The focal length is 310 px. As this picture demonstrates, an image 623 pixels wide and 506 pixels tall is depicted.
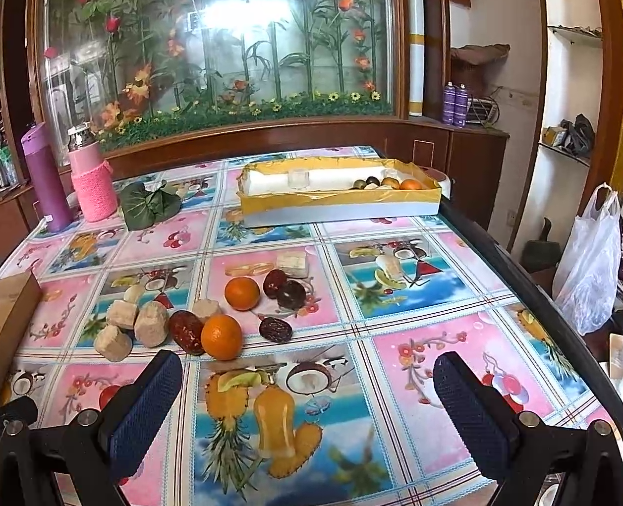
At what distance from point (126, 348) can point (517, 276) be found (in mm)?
412

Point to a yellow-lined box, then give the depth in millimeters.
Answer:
[341, 192], 389 millimeters

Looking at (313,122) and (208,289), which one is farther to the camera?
(313,122)

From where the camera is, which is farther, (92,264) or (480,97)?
(480,97)

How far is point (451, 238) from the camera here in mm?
379

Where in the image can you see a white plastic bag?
(592,264)

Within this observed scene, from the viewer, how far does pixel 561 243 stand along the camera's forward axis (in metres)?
1.031

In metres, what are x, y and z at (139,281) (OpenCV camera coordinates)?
(-0.202, 0.032, 0.317)

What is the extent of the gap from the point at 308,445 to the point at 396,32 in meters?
1.610

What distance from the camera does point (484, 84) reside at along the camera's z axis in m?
1.319

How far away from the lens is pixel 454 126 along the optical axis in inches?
51.09

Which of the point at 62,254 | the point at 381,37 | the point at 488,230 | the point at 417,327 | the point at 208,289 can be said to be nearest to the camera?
the point at 417,327

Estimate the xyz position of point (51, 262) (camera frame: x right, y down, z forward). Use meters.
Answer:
(-0.424, 0.011, 0.362)

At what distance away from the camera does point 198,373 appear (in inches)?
8.60

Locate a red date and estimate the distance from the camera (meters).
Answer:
(185,331), 0.229 meters

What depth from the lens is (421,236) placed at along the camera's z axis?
1.259 feet

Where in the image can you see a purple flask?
(41, 177)

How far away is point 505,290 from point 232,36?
1417 mm

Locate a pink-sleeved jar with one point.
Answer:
[91,182]

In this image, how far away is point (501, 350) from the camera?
0.725 feet

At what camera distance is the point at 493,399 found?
0.069 metres

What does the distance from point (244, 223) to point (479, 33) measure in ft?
6.084
